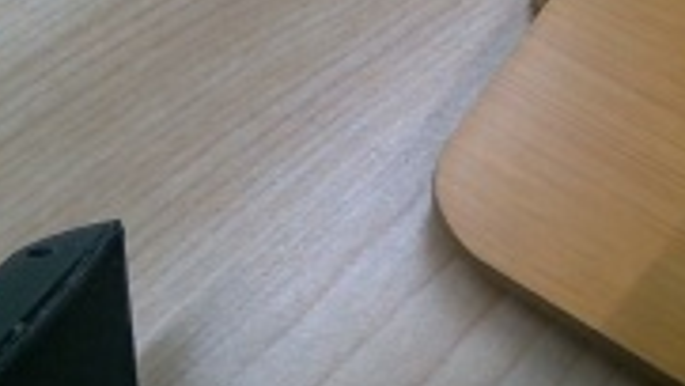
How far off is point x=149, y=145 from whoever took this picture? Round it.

13 cm

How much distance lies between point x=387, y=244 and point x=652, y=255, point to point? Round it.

4 cm

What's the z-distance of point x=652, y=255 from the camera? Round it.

11 cm

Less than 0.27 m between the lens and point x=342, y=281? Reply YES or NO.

YES

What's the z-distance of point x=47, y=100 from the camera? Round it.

13 cm

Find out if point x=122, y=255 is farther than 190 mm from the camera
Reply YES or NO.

NO

